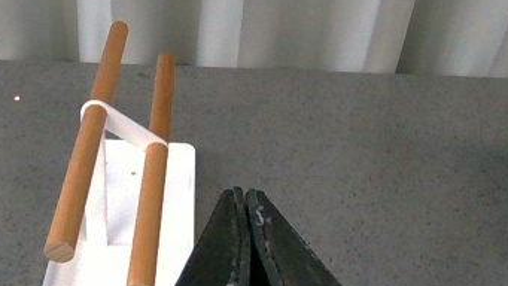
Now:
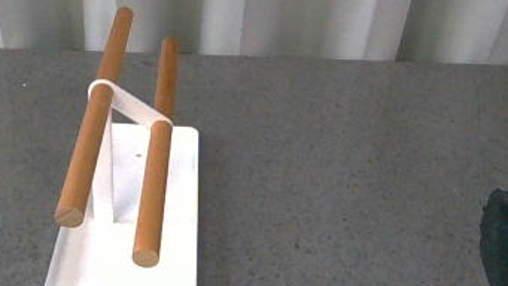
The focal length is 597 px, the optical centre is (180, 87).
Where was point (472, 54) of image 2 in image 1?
[475, 66]
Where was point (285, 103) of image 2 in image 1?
[284, 117]
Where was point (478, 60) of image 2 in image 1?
[481, 73]
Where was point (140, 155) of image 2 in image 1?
[135, 174]
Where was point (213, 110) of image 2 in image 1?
[211, 125]
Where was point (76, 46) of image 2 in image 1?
[70, 58]
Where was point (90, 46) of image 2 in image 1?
[84, 58]
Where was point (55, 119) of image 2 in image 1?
[48, 134]
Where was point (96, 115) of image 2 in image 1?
[88, 139]
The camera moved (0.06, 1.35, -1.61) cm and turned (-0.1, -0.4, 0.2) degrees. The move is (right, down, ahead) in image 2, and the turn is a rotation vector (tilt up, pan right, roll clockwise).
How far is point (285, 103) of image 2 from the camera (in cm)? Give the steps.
Match in image 1: (284, 117)
Lens distortion: small
With the camera's turn undone = (284, 117) rotated by (0.1, 0.4, -0.2) degrees = (288, 116)
Disparity in y = 116 - 103 = 13 px
Pixels from centre = 116 - 87 = 29 px
Depth = (focal length * move down - pixels from centre * move ahead) / disparity = (597 * 1.35 - 29 * (-1.61)) / 13 = (805.95 - (-46.69)) / 13 = 852.64 / 13 = 65.6 cm
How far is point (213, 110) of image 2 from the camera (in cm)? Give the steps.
Match in image 1: (211, 125)
Lens distortion: small
With the camera's turn undone = (211, 125) rotated by (0.1, 0.4, -0.2) degrees = (215, 124)
Disparity in y = 124 - 110 = 14 px
Pixels from centre = 124 - 87 = 37 px
Depth = (focal length * move down - pixels from centre * move ahead) / disparity = (597 * 1.35 - 37 * (-1.61)) / 14 = (805.95 - (-59.57)) / 14 = 865.52 / 14 = 61.8 cm
